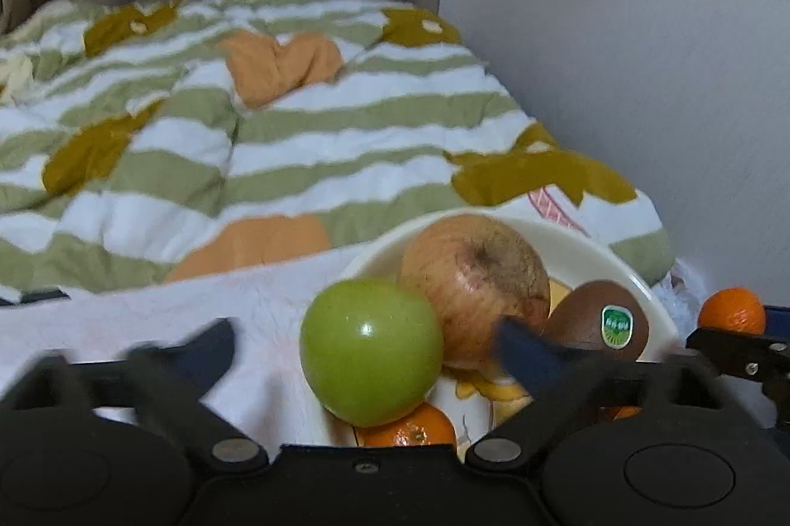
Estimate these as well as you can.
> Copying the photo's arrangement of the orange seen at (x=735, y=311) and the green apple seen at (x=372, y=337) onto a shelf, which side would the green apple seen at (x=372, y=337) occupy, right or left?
left
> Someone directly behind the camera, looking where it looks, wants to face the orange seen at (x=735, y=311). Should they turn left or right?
right
